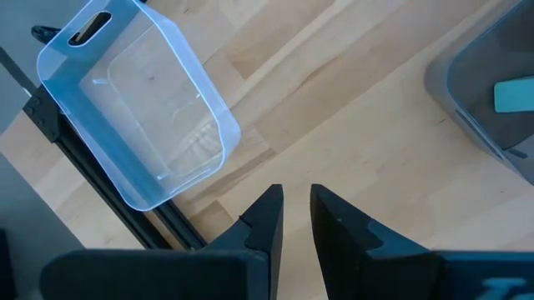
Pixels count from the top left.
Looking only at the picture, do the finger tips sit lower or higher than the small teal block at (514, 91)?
lower
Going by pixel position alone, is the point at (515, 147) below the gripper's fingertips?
no
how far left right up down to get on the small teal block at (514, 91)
9 inches to the right, 1 inch up
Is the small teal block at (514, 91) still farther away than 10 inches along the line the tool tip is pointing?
no
